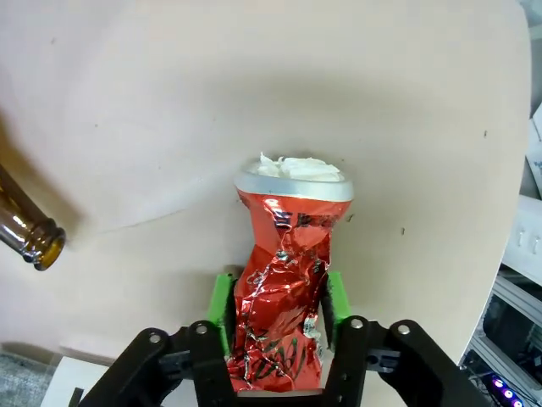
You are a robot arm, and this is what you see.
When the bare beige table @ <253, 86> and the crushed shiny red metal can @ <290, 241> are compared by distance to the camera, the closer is the crushed shiny red metal can.
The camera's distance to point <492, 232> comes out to 7 in.
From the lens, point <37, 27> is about 5 in away.
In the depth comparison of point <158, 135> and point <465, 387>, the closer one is point <465, 387>.
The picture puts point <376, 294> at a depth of 7 in.
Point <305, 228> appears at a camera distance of 5 in.
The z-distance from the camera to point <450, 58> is 6 in.
